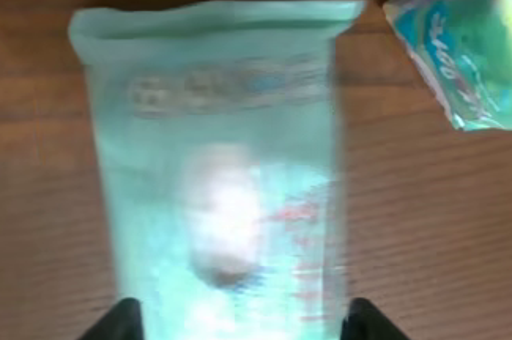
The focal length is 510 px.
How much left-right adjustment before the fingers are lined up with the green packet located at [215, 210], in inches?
0.3 inches to the left
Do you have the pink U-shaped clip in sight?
no
